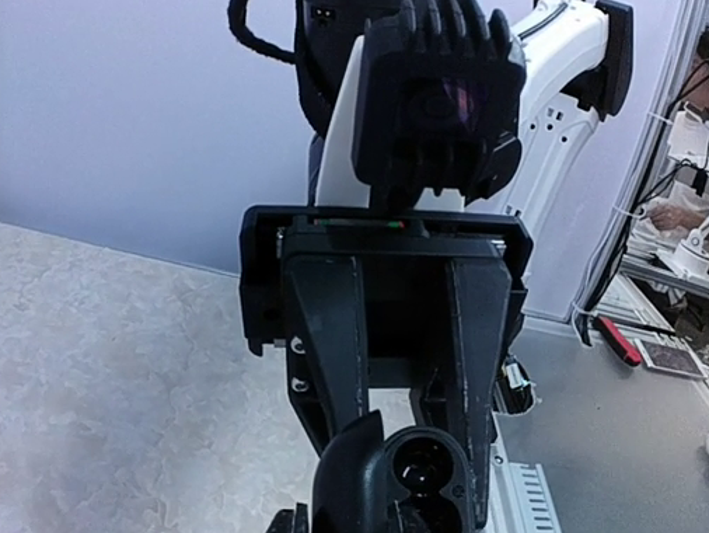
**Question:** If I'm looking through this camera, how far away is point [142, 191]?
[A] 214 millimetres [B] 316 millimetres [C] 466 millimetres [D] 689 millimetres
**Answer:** D

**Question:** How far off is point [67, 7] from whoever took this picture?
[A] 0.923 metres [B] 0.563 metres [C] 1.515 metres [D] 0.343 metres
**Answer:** B

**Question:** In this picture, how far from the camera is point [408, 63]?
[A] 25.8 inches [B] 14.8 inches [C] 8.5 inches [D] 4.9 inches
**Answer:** D

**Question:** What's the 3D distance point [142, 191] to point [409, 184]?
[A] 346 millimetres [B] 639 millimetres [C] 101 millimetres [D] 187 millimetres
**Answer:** B

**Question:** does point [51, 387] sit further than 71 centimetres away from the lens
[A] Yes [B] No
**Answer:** B

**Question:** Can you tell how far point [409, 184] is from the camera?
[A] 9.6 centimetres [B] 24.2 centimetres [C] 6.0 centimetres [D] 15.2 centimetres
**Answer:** D

